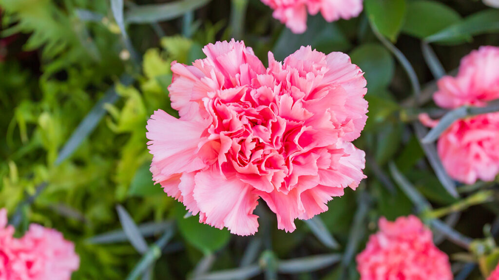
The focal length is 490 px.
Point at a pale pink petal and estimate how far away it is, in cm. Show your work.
Position in the image: (226, 202)
Opposite edges: (195, 175), (257, 229)
Span in pixels = √((257 - 195)² + (229 - 175)²) = 82 px
True span ≈ 2.1 cm
Depth = focal length · true span / span in pixels = 490 · 2.1 / 82 = 12.5 cm
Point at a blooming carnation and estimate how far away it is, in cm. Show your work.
Position in the image: (259, 135)
Opposite edges: (152, 159), (367, 110)
Span in pixels = √((367 - 152)² + (159 - 110)²) = 221 px
True span ≈ 5.7 cm
Depth = focal length · true span / span in pixels = 490 · 5.7 / 221 = 12.6 cm
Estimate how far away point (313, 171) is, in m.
0.12
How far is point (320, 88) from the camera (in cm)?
12.6
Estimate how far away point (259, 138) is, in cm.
12.5
